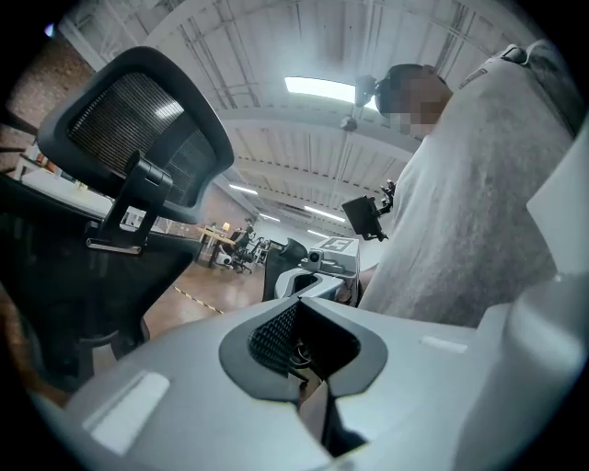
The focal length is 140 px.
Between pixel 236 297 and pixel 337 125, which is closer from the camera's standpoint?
pixel 337 125

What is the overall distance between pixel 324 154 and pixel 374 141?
1.193 metres

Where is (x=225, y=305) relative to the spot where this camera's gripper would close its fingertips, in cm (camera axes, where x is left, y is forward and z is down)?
(97.1, 154.2, 93.1)

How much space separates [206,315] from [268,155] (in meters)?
3.365

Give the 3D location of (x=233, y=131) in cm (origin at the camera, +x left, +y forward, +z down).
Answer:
(138.2, 251.4, -227.2)

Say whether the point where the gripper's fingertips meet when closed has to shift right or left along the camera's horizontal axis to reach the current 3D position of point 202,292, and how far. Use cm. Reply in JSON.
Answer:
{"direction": "left", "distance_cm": 133.5}

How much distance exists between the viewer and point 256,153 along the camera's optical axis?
312.3 centimetres

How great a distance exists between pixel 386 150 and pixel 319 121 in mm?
942

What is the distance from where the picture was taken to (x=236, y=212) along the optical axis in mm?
5162

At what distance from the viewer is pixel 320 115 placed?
1.542m

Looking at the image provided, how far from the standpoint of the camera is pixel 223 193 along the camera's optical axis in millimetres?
4991

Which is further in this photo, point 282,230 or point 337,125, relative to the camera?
point 282,230

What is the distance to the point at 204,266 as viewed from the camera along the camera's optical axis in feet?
9.085

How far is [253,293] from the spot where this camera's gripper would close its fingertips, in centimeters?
281.3

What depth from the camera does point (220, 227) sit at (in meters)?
5.231

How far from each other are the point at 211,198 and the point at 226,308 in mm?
4517

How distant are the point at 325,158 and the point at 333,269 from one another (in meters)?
2.843

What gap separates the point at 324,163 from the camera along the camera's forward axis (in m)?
2.686

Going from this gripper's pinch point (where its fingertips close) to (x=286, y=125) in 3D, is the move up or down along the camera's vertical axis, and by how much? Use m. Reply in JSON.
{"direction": "up", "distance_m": 1.599}

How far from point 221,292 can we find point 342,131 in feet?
9.552

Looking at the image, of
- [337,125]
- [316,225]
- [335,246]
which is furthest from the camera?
[316,225]

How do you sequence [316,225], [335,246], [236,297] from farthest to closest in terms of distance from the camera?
1. [316,225]
2. [236,297]
3. [335,246]

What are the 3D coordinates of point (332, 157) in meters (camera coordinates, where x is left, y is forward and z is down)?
(-0.706, 2.434, -1.461)

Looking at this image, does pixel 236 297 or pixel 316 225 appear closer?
pixel 236 297

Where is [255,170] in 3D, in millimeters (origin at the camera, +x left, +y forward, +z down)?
(1087, 3476, -1698)

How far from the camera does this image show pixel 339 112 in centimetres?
149.5

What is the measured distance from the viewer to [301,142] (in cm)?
232.6
